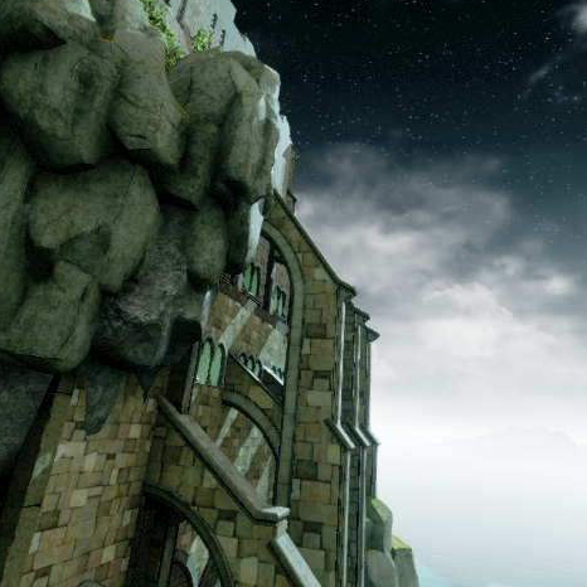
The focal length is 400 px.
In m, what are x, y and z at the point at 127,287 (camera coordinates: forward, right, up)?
(11.05, -4.43, 0.19)

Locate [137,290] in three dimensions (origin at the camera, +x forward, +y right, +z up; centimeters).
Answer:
(1115, -420, 12)

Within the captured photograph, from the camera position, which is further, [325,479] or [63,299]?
[325,479]

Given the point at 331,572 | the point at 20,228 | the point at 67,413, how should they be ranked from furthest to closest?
the point at 331,572
the point at 67,413
the point at 20,228

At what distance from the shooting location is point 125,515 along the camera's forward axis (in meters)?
12.5

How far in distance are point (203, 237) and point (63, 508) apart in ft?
25.1

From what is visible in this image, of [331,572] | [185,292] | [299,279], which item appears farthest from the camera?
[299,279]

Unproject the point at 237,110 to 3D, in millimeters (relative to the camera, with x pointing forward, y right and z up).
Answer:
(12543, -1778, 5866)

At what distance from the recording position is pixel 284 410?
54.9 ft

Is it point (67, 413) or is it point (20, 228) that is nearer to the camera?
point (20, 228)

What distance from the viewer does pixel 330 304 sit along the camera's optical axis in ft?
57.6

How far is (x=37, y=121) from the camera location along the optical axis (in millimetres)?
9363

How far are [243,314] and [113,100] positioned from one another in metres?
11.5

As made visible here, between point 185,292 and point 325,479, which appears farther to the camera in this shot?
point 325,479

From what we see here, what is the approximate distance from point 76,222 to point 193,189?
3.27 metres

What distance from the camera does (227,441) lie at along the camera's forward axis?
18.3 meters

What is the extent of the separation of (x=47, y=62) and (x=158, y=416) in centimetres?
1049

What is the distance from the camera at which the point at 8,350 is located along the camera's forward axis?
30.2 ft

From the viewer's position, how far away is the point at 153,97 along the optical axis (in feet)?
34.4

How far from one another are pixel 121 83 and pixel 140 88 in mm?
519

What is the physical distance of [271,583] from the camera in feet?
36.7

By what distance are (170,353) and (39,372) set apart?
364 cm

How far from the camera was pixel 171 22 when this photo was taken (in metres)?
16.4
